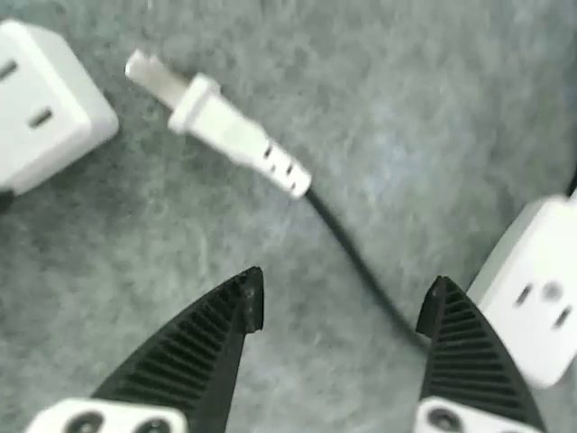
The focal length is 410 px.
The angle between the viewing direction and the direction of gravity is 14 degrees.
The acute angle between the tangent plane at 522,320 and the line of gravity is 75 degrees.
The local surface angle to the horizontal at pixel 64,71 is 82 degrees.
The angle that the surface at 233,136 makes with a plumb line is 84 degrees.
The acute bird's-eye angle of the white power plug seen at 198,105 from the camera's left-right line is 30 degrees.
